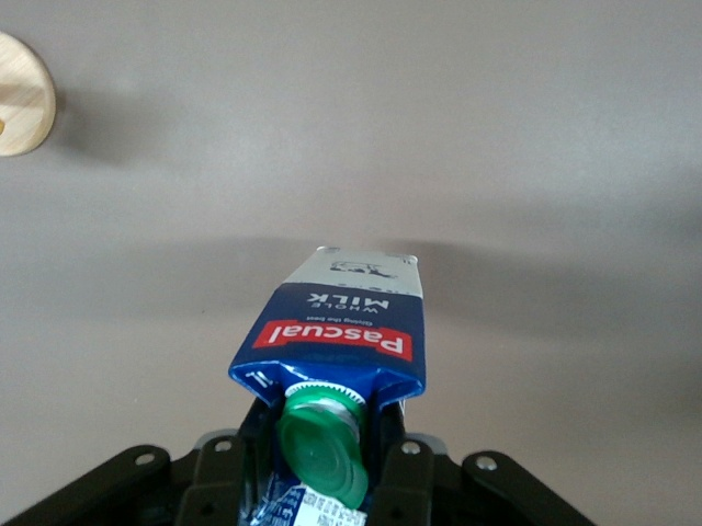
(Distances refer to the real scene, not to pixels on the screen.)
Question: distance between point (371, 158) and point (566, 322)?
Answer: 289 mm.

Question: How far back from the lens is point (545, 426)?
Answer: 512 mm.

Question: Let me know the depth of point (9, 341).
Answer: 534 mm.

